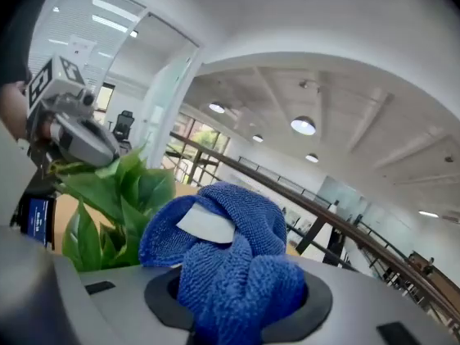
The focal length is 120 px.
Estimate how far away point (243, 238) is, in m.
0.07
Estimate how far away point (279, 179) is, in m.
5.90
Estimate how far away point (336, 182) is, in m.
4.75
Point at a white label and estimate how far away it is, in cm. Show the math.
Pixel: (206, 221)
Edge pixels: (201, 238), (214, 214)
Size in pixels = √((214 - 201)² + (238 - 214)²) = 27 px
Physical size ≈ 1.7 cm
Depth = focal length · physical size / size in pixels = 120 · 1.7 / 27 = 7.6 cm
